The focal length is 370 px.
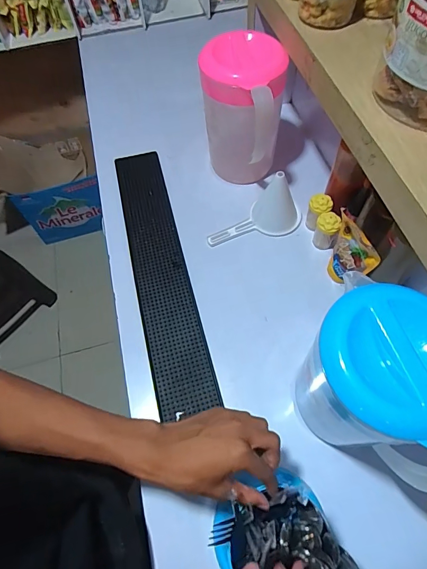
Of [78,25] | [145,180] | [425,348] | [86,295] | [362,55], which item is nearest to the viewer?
[425,348]

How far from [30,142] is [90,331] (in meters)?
0.825

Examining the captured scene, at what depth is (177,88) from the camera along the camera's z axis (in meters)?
0.903

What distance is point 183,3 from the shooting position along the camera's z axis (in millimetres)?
1089

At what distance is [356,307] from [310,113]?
69.0 centimetres

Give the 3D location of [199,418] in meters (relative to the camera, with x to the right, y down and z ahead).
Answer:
(-0.014, 0.143, 0.411)

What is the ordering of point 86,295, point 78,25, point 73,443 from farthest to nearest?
point 86,295
point 78,25
point 73,443

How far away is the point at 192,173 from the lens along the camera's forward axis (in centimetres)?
83.5

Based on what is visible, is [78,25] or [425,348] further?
[78,25]

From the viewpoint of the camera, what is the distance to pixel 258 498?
1.325 ft

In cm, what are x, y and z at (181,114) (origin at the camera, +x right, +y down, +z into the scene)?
(-7.8, -41.8, 86.7)

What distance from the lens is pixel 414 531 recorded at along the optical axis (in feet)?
1.659

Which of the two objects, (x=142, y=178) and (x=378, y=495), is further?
(x=142, y=178)

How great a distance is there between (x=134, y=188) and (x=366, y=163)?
492mm

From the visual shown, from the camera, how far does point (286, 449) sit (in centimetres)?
56.2

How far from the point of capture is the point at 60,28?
1.031 metres

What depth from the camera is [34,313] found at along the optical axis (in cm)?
152.5

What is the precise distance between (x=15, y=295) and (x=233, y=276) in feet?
3.751

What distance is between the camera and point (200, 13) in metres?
1.101

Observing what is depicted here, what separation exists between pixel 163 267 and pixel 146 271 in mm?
35

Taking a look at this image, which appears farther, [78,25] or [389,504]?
[78,25]

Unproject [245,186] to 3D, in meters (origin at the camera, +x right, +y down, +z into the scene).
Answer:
(0.070, -0.218, 0.787)

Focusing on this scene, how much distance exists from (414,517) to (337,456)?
0.118 metres
